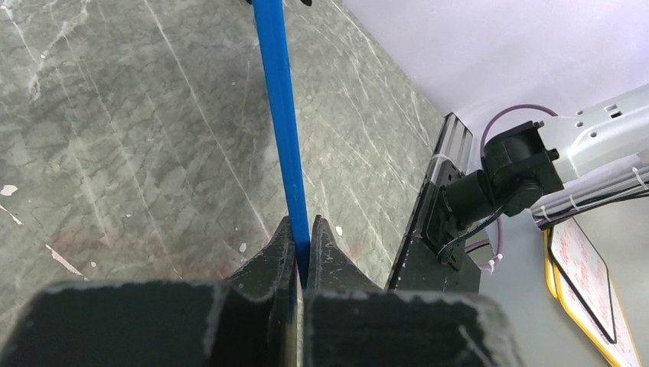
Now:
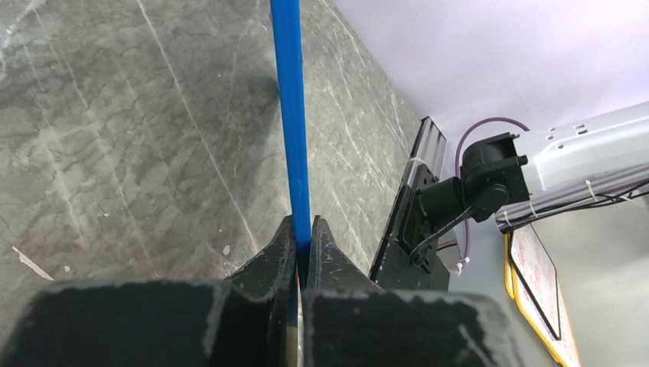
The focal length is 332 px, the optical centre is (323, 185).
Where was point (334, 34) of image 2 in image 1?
[348, 38]
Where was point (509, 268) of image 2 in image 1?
[550, 266]
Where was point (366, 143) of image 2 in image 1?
[384, 141]
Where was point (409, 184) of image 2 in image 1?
[432, 181]
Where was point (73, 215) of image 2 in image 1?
[98, 216]
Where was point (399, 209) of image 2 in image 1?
[423, 205]
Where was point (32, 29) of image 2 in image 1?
[62, 53]
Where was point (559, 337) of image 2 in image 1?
[614, 340]
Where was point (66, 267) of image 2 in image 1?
[92, 263]
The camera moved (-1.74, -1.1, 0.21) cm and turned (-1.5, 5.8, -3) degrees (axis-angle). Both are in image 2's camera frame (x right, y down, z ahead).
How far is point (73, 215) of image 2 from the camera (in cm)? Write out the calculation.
Match in image 1: (98, 216)
Lens distortion: small
Without the rotation = (98, 216) rotated by (1.5, -5.8, 3) degrees = (44, 196)
Disparity in x = 44 - 73 = -29 px
Pixels from centre = 44 - 323 = -279 px
Depth = (focal length * move right - pixels from centre * move ahead) / disparity = (332 * (-1.74) - (-279) * 0.21) / (-29) = (-577.68 - (-58.59)) / (-29) = -519.09 / (-29) = 17.9 cm
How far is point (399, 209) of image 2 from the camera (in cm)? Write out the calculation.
Match in image 1: (423, 205)
Lens distortion: small
Without the rotation = (423, 205) rotated by (1.5, -5.8, 3) degrees = (386, 200)
Disparity in x = 386 - 399 = -13 px
Pixels from centre = 386 - 323 = 63 px
Depth = (focal length * move right - pixels from centre * move ahead) / disparity = (332 * (-1.74) - 63 * 0.21) / (-13) = (-577.68 - 13.23) / (-13) = -590.91 / (-13) = 45.5 cm
